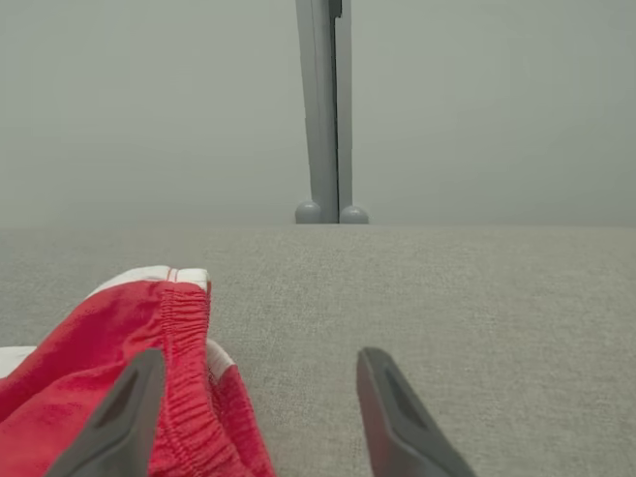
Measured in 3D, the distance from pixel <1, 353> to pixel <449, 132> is 0.551 meters.
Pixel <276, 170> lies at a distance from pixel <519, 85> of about 0.316 meters.
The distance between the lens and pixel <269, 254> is 0.355 meters.
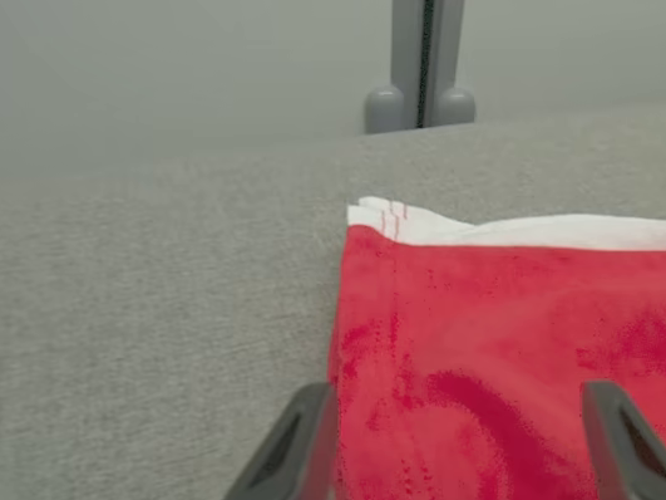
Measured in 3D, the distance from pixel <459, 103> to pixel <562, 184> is 0.394 meters.
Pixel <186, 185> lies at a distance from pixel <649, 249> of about 0.188 meters.
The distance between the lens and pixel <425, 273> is 0.195 meters.
